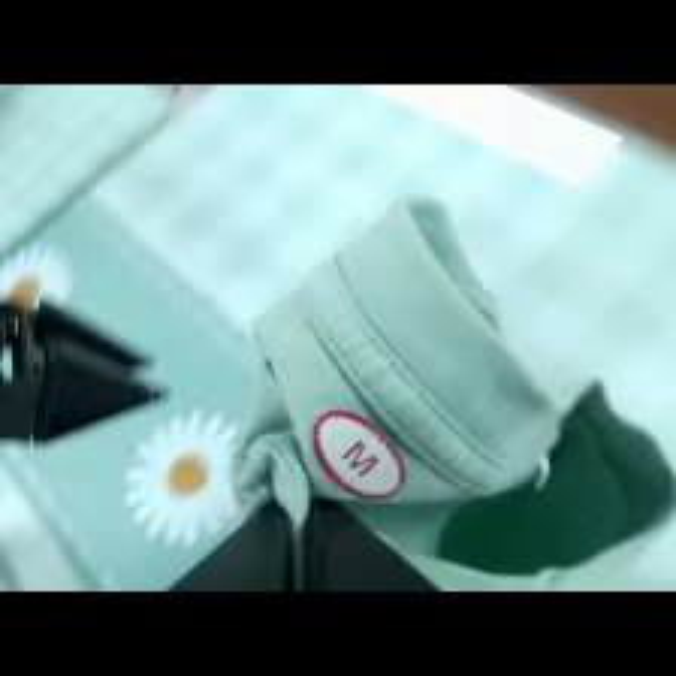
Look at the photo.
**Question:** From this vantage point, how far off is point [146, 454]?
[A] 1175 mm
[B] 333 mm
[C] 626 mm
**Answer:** [C] 626 mm

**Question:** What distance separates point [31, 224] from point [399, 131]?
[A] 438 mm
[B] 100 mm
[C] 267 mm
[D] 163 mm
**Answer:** [A] 438 mm

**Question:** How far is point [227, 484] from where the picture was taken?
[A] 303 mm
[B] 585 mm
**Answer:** [B] 585 mm

